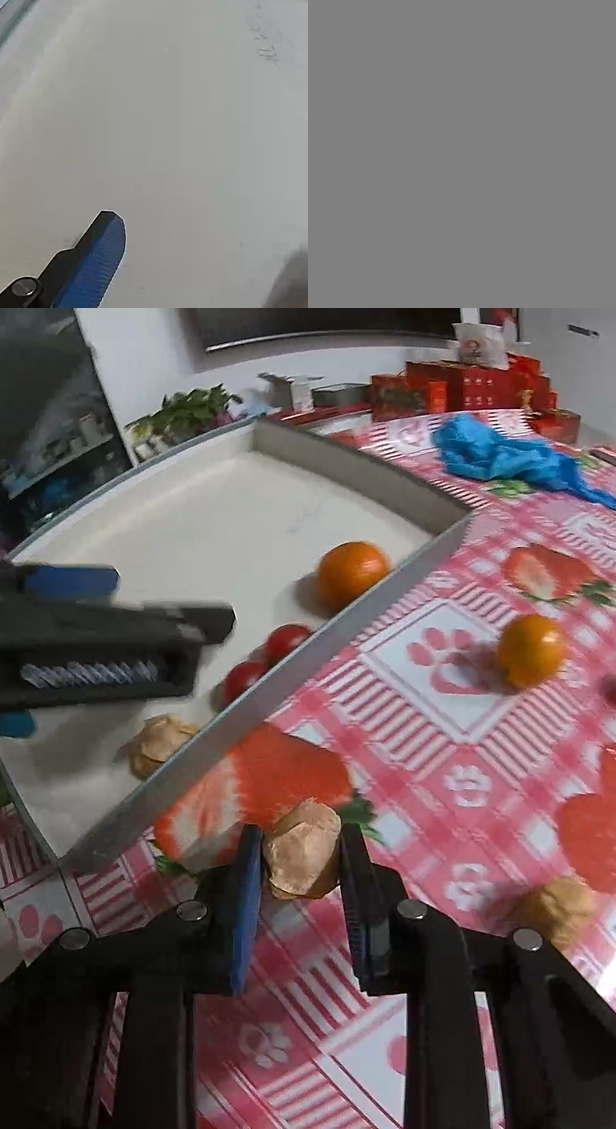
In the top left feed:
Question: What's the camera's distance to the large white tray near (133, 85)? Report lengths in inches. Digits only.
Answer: 6.7

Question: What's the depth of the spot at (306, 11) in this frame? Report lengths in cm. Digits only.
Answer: 18.0

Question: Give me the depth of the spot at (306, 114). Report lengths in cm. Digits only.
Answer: 15.2

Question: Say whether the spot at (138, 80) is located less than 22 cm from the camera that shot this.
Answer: Yes.

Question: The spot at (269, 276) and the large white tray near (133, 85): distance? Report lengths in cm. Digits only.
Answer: 10.7

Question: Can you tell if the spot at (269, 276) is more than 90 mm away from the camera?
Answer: Yes.

